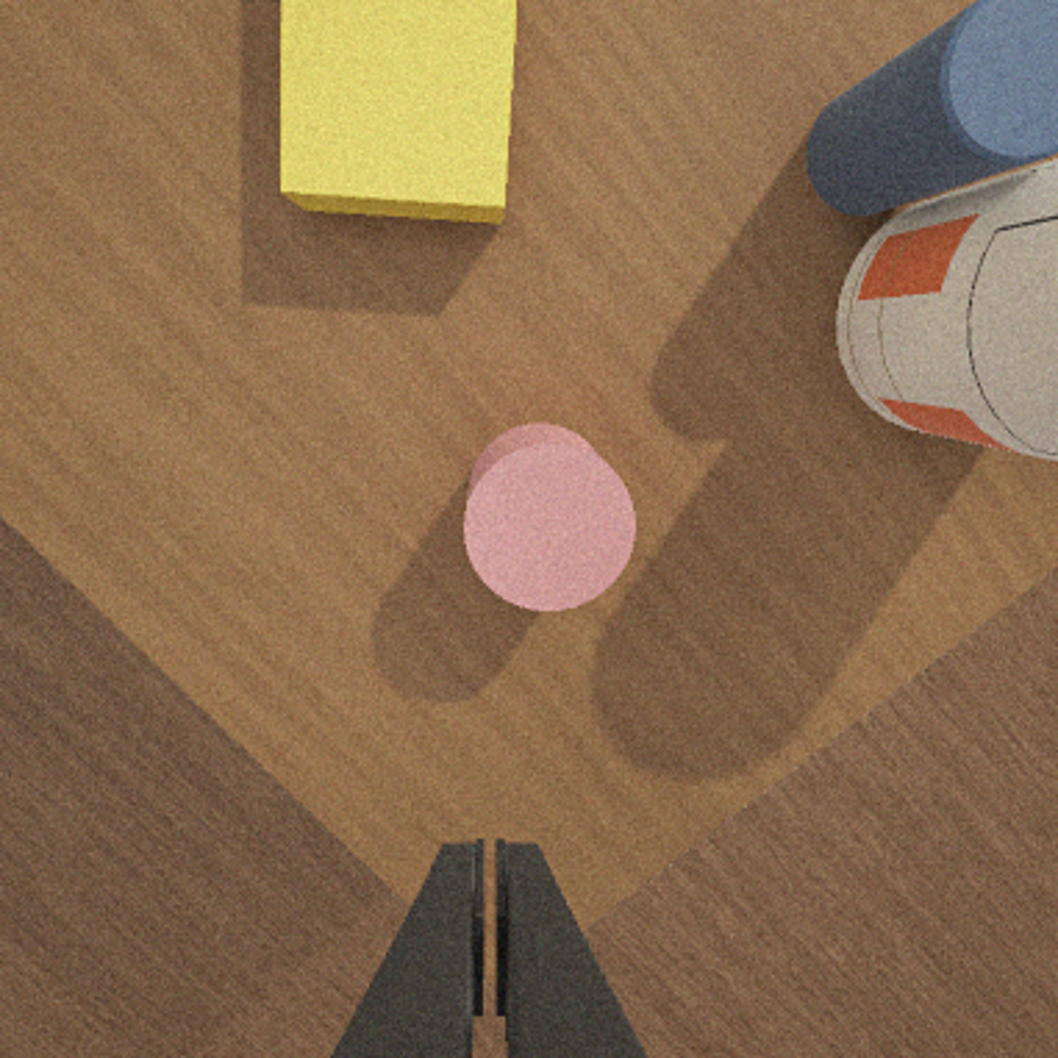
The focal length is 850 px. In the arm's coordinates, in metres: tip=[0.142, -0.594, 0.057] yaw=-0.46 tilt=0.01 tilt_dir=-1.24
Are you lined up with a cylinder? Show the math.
Cylinder: pixel (548, 517)
Going straight down, the gripper lands at: (490, 582)
Gap right in the image ≈ 0.014 m
Gap up in the image ≈ 0.030 m
Image right, in the arm's axes = (cos(yaw), sin(yaw)) = (cos(-0.46), sin(-0.46)) = (0.896, -0.444)
Image up, in the arm's axes = (-sin(yaw), cos(yaw)) = (0.444, 0.896)
Move = gap right × image right + gap up × image up = 0.014 × (0.896, -0.444) + 0.030 × (0.444, 0.896) = (0.026, 0.021) m
Goal = tip + move = (0.142, -0.594) + (0.026, 0.021) = (0.168, -0.573) m
Length of the move = √(0.026² + 0.021²) = 0.033 m
Lined up (within 0.02 m)? 0.033 ≥ 0.02, so no
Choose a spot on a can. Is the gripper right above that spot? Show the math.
Can: pixel (1053, 309)
Going straight down, the gripper lands at: (490, 582)
Gap right in the image ≈ 0.098 m
Gap up in the image ≈ 0.079 m
Image right, in the arm's axes = (cos(yaw), sin(yaw)) = (cos(-0.46), sin(-0.46)) = (0.896, -0.444)
Image up, in the arm's axes = (-sin(yaw), cos(yaw)) = (0.444, 0.896)
Move = gap right × image right + gap up × image up = 0.098 × (0.896, -0.444) + 0.079 × (0.444, 0.896) = (0.123, 0.027) m
Goal = tip + move = (0.142, -0.594) + (0.123, 0.027) = (0.265, -0.567) m
Length of the move = √(0.123² + 0.027²) = 0.126 m
Lined up (within 0.02 m)? 0.126 ≥ 0.02, so no
